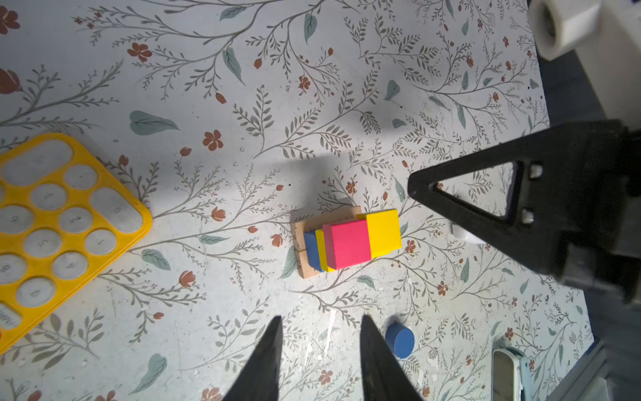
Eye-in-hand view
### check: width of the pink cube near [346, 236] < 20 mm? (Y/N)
N

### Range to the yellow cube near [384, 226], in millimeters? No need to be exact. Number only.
173

